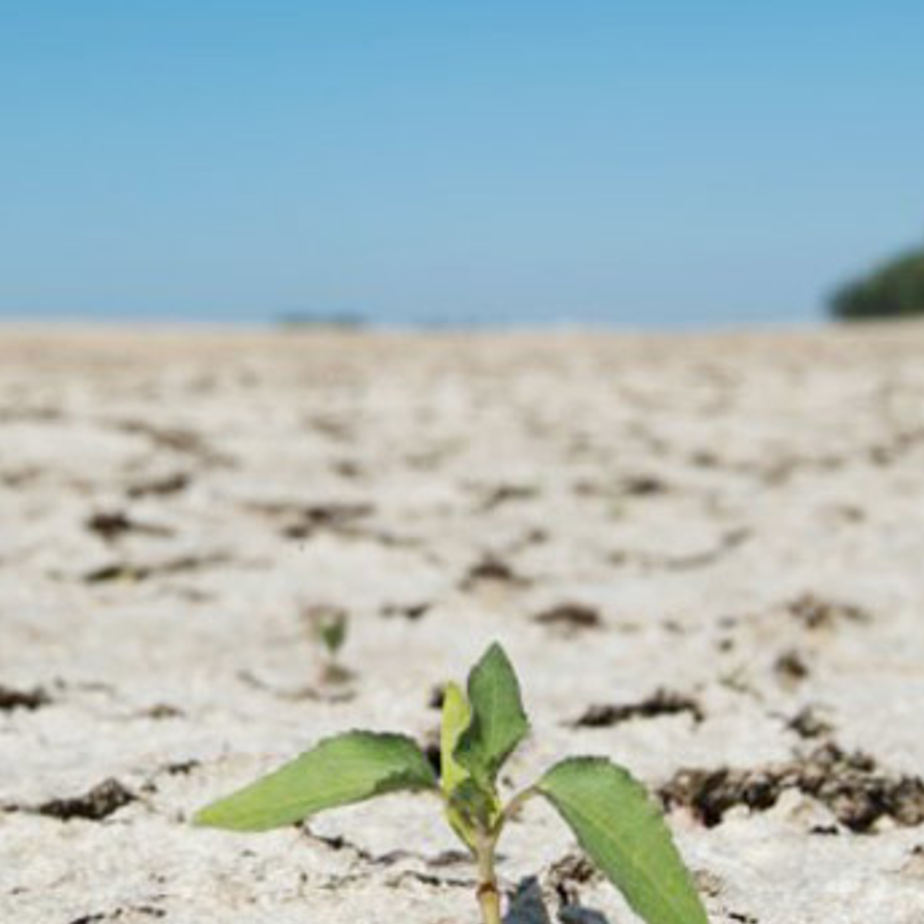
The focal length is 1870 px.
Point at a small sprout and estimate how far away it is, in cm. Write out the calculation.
Location: (484, 812)
Edges: (299, 756), (688, 871)
Span in the image = sqrt((688 - 299)**2 + (871 - 756)**2) = 406 px
True span ~ 6.3 cm
Distance from the camera = focal length * true span / span in the image = 1870 * 6.3 / 406 = 29.0 cm
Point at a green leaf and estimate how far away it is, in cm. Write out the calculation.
Location: (323, 780)
Edges: (194, 820), (423, 753)
Span in the image = sqrt((423 - 194)**2 + (820 - 753)**2) = 239 px
True span ~ 3.7 cm
Distance from the camera = focal length * true span / span in the image = 1870 * 3.7 / 239 = 28.9 cm
